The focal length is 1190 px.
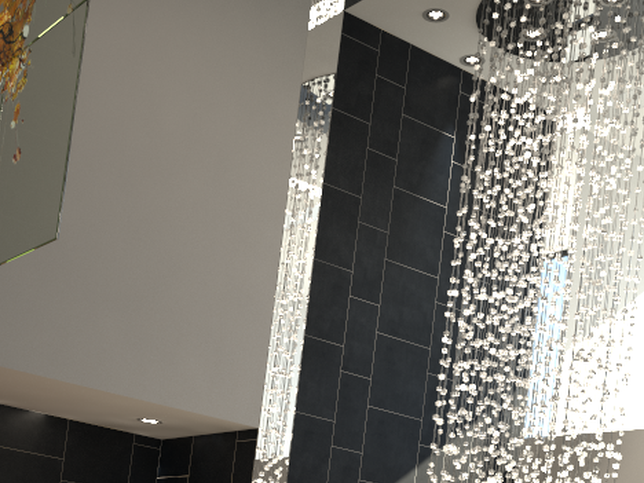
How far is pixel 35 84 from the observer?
10.00ft

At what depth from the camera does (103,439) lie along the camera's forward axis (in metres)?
8.89

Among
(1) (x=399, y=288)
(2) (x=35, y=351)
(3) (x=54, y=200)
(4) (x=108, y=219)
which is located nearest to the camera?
(3) (x=54, y=200)

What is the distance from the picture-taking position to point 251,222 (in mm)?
8524

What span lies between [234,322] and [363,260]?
1292 millimetres

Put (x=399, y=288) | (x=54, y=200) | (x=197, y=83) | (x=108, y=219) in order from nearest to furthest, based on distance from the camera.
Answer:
1. (x=54, y=200)
2. (x=108, y=219)
3. (x=197, y=83)
4. (x=399, y=288)

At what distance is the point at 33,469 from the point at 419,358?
120 inches

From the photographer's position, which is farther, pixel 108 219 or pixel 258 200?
pixel 258 200

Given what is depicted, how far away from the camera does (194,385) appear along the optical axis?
26.2ft

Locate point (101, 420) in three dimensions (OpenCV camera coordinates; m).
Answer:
(-1.61, 1.27, 8.65)

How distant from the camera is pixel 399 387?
30.0 ft

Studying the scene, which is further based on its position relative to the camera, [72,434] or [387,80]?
[387,80]

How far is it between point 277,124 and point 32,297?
2.35m

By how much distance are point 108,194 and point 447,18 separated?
118 inches

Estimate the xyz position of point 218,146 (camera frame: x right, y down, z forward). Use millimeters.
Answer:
(-714, -626, 8470)

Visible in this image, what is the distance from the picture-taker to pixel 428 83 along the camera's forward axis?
9.85 metres

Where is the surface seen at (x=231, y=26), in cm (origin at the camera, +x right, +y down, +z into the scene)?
(-64, -142, 873)

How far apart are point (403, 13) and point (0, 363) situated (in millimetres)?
4066

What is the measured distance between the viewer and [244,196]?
8.53 metres

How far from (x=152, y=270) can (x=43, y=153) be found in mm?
5071

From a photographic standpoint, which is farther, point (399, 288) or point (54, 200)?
point (399, 288)

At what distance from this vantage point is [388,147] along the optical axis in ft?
31.1

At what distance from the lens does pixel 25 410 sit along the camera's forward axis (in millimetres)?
8528
